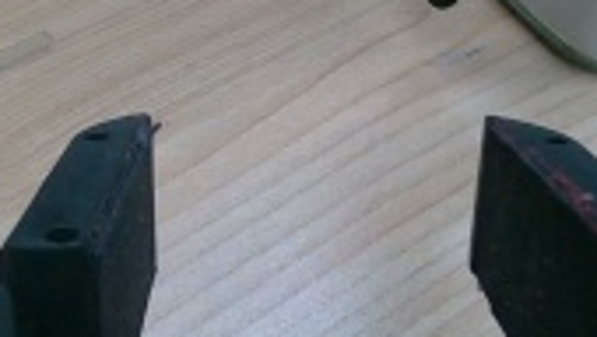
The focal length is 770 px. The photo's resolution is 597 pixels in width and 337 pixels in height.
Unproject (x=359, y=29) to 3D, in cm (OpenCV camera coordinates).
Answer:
(1.8, -4.1, 22.7)

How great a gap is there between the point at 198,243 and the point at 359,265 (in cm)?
3.6

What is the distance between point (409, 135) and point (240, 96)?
0.150ft

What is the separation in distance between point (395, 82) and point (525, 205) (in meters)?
0.12

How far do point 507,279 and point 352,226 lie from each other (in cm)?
8.2

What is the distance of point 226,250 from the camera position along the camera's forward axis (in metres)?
0.17

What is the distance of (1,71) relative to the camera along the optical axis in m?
0.21

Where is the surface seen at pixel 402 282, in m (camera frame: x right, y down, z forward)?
(0.022, 0.025, 0.168)

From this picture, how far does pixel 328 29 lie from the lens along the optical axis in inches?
8.90

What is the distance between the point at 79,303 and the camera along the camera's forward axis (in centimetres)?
7.2

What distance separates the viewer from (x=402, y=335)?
0.524 ft

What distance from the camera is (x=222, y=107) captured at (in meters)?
0.20

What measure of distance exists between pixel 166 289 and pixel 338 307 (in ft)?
0.12

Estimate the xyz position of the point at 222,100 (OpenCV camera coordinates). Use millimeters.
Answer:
(-21, -19, 204)

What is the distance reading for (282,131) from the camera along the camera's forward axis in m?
0.20

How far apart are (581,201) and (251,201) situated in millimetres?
107

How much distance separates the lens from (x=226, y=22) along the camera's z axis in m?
0.23

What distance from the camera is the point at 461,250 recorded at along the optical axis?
0.574 ft
